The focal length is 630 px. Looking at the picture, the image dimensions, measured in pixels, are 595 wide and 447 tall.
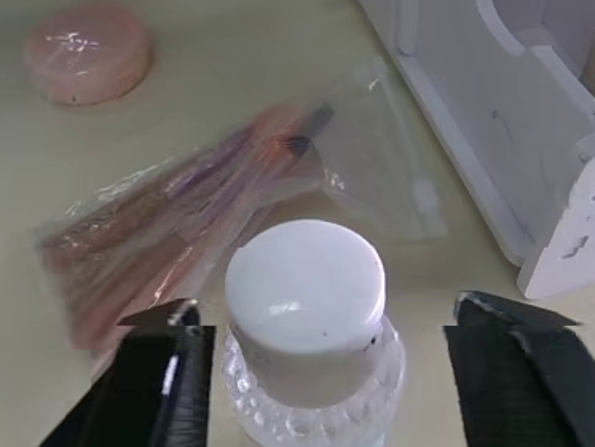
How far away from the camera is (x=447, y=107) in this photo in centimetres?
22.8

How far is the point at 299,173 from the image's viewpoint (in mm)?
233

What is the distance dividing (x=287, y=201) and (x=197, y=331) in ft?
0.464

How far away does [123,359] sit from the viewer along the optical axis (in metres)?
0.075

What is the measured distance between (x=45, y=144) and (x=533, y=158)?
7.43 inches

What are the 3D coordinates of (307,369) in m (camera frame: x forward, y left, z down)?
(0.086, -0.001, 0.020)

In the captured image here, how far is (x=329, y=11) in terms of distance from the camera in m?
0.300

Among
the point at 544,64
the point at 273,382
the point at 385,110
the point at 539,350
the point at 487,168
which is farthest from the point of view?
the point at 385,110

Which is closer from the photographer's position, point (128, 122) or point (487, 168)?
point (487, 168)

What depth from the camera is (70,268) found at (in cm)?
21.5

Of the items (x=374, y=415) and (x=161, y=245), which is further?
(x=161, y=245)

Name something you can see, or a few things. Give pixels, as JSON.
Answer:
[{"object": "clear bottle", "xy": [311, 377]}]

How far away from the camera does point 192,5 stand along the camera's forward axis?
1.030ft

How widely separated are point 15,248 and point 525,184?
175 millimetres

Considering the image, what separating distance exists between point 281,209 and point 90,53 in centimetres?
12.1

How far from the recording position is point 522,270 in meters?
0.195

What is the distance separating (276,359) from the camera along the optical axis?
0.283 feet

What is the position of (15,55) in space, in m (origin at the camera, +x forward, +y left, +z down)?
(0.299, 0.136, -0.081)
